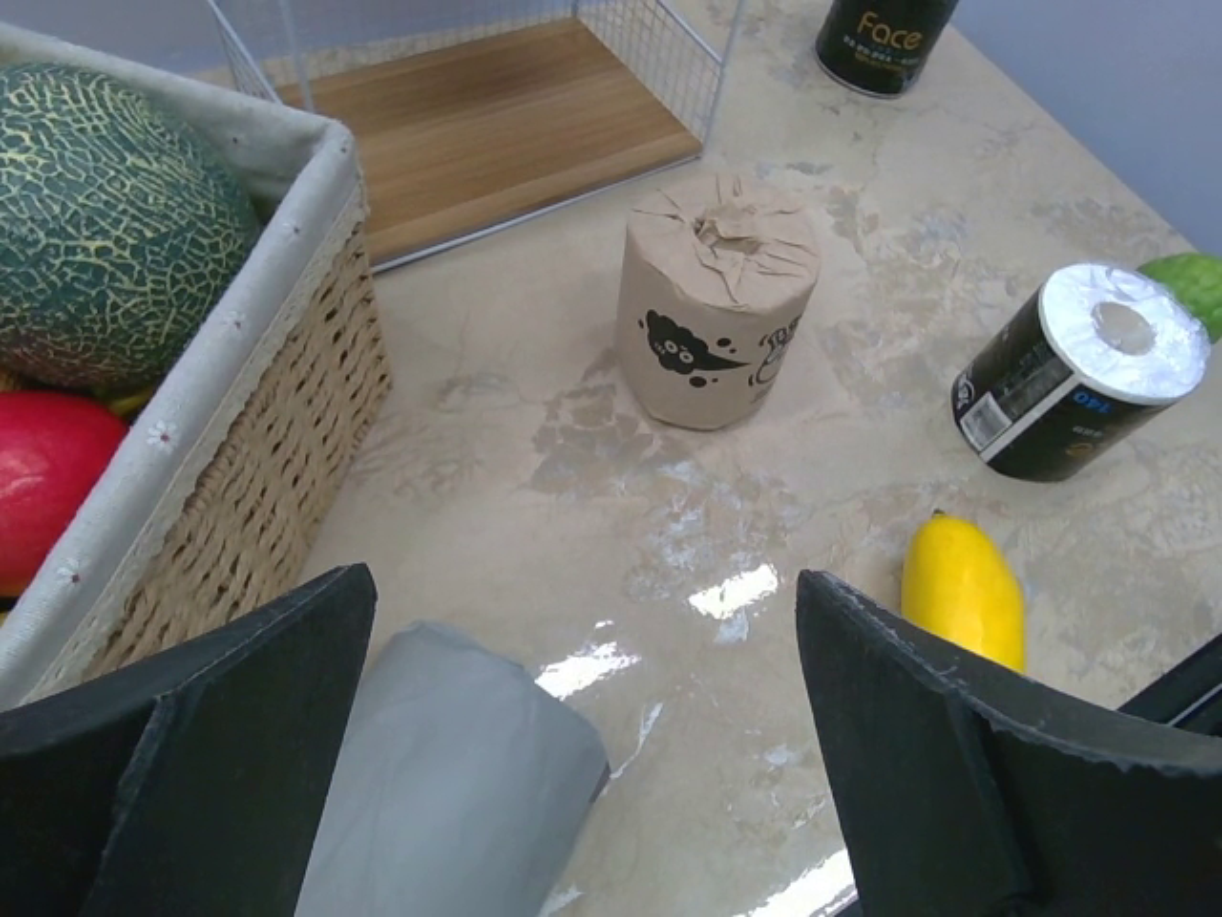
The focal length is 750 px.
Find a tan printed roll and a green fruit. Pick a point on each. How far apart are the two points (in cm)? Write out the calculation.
Tan printed roll: pixel (718, 306), depth ≈ 37.4 cm
Green fruit: pixel (1194, 287), depth ≈ 51.6 cm
Gap across the image ≈ 35.6 cm
Depth gap = 51.6 − 37.4 = 14.2 cm
Straight-line distance = √(gap across the image² + depth gap²) = √(35.6² + 14.2²) = 38.3 cm
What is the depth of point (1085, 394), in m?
0.413
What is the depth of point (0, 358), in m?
0.269
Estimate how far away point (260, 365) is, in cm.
27.7
